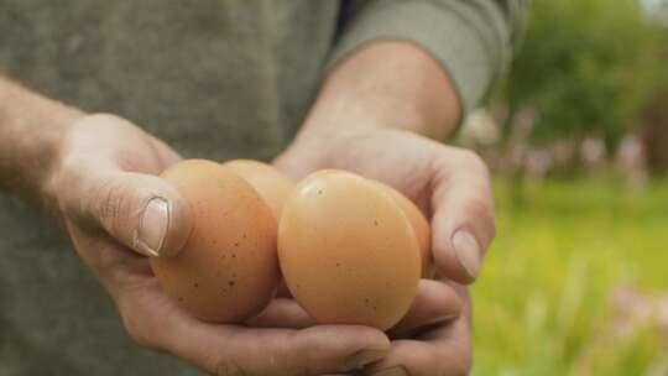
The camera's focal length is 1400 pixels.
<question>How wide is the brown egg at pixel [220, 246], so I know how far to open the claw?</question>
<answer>Roughly 4.1cm.</answer>
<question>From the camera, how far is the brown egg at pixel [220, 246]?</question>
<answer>Roughly 45.9cm from the viewpoint.</answer>
